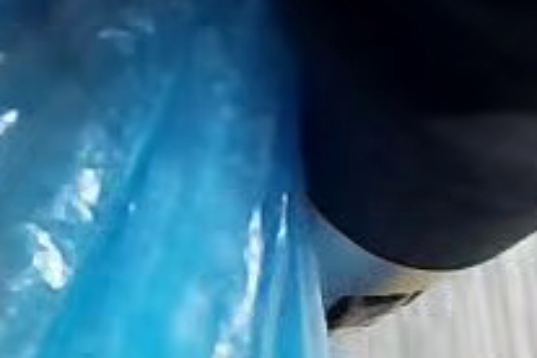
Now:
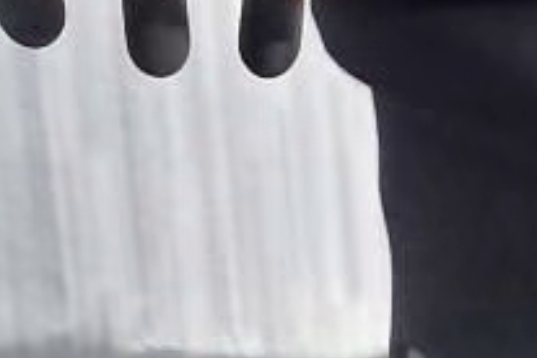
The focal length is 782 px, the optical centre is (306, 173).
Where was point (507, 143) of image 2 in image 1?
on the gripper
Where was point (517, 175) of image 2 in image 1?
on the gripper
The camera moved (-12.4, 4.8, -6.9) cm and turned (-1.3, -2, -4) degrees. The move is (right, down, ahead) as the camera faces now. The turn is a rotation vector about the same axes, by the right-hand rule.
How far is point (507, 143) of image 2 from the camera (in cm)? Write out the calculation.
In image 1: it moves with the camera, so can't triangulate
Depth ≈ 6.2 cm
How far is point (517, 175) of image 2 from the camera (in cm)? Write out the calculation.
In image 1: it moves with the camera, so can't triangulate
Depth ≈ 6.2 cm
